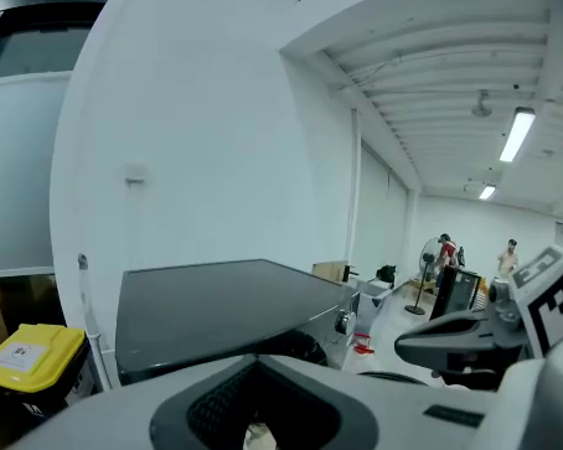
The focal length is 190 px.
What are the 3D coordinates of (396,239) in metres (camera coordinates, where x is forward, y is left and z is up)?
(3.947, -2.540, -0.248)

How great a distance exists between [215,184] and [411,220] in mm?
5001

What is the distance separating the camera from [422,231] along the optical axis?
4.624 m

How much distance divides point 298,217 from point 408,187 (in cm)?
429.5

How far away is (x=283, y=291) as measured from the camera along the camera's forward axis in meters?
0.454

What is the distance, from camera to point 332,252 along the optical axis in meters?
1.815

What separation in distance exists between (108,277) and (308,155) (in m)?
1.490

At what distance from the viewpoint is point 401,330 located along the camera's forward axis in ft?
7.353

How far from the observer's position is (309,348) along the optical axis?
322mm

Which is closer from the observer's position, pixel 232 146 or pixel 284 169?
pixel 232 146

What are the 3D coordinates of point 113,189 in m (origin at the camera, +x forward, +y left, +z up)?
(0.626, 0.696, 0.188)

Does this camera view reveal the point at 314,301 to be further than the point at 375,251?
No

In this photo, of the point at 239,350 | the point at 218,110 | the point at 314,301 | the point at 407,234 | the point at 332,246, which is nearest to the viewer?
the point at 239,350

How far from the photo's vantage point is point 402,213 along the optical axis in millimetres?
4156

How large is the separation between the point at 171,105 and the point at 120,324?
3.219ft

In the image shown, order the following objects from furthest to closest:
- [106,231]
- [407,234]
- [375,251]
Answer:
[407,234] > [375,251] > [106,231]

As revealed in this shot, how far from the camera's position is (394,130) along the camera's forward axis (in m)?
2.572

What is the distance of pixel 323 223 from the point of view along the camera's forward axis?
1654mm

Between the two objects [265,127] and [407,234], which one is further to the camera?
[407,234]

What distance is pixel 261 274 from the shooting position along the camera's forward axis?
603 millimetres

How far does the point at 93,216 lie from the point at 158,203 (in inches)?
11.40

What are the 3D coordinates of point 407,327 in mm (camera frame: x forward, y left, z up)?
(2313, -1928, -1419)

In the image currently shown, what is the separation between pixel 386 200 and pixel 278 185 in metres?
2.702
